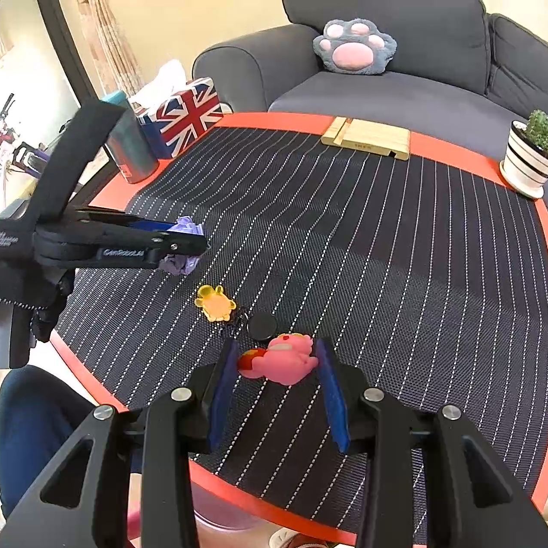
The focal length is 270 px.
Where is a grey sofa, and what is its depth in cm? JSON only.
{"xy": [426, 86], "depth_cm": 57.6}
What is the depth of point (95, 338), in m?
0.233
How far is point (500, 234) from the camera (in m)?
0.224
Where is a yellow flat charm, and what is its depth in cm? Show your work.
Position in the image: (215, 303)
Edges: (203, 313), (225, 294)
Apparent size = √((225 − 203)² + (313 − 294)²) = 29 px
Real size ≈ 2.5 cm
Distance = focal length × real size ÷ apparent size = 270 × 2.5 ÷ 29 = 23.3 cm
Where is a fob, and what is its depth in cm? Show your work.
Position in the image: (263, 325)
Edges: (247, 332), (276, 323)
Apparent size = √((276 − 247)² + (332 − 323)²) = 30 px
Real size ≈ 2.4 cm
Distance = focal length × real size ÷ apparent size = 270 × 2.4 ÷ 30 = 21.6 cm
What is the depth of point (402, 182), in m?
0.286
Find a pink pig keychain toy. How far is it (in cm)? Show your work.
Position in the image: (281, 358)
Edges: (268, 343), (294, 384)
Apparent size = √((294 − 268)² + (384 − 343)²) = 49 px
Real size ≈ 2.2 cm
Distance = focal length × real size ÷ apparent size = 270 × 2.2 ÷ 49 = 12.1 cm
